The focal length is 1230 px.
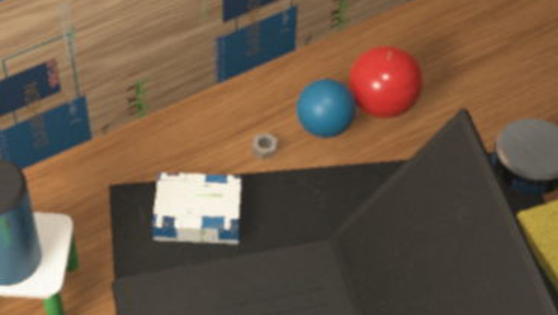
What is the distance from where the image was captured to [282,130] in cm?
139.8

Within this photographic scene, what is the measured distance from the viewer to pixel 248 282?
4.120ft

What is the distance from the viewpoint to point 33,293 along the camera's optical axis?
1163 mm

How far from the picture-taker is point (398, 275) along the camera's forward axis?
1197 mm

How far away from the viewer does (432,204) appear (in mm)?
1180

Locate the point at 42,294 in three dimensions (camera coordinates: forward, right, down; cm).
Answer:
(116.3, -22.5, 13.1)

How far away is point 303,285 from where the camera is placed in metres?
1.256

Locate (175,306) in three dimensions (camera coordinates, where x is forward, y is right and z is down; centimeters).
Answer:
(123.5, -10.4, 15.0)

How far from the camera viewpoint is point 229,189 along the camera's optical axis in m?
1.310

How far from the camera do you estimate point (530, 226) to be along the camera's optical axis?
129.3 cm

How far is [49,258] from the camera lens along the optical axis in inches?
46.76
